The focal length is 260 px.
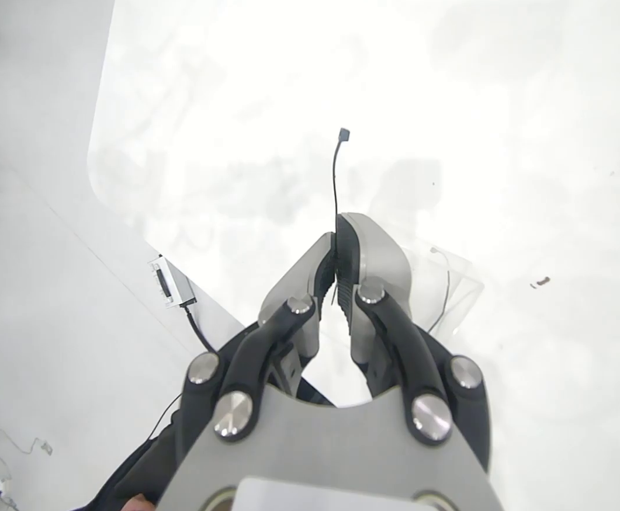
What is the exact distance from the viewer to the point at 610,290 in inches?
5.95

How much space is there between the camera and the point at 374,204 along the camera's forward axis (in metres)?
0.20

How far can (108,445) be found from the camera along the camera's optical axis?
2056 millimetres

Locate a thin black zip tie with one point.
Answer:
(344, 135)

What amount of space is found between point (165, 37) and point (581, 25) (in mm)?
338

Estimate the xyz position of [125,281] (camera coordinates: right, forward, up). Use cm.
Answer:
(-100.5, 157.0, -12.8)

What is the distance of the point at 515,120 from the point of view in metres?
0.15

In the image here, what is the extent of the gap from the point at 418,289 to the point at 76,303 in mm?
2267

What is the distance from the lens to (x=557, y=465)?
19.4cm

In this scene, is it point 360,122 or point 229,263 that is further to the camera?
point 229,263

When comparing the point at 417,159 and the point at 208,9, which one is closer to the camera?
the point at 417,159

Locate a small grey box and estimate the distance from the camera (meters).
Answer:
(171, 286), 1.316 meters

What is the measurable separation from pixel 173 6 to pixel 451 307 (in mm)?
373

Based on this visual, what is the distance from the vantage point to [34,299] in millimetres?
2087

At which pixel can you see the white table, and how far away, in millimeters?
(288, 29), 198 millimeters

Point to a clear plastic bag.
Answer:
(455,286)

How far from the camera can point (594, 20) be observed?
0.12 m

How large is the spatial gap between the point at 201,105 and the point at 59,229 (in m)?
2.06

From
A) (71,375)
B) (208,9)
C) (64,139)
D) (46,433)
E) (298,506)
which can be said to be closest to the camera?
(298,506)

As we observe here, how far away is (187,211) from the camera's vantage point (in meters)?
0.30

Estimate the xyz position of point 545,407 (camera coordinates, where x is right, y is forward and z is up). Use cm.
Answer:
(17.4, 18.8, -11.1)
